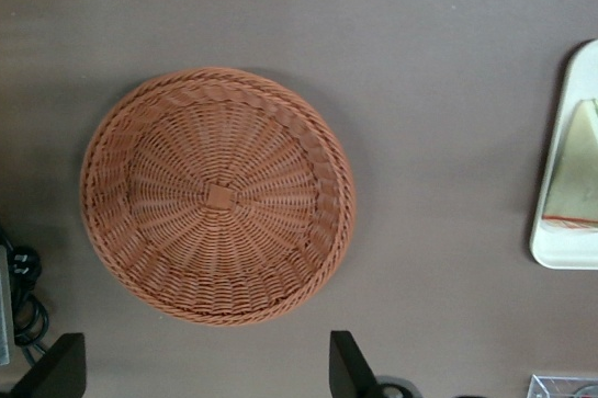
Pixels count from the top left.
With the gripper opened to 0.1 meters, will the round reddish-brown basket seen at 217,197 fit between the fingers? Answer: Nope.
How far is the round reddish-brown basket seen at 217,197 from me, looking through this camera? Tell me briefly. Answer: The camera sees the round reddish-brown basket seen at 217,197 at a depth of 48.7 centimeters.
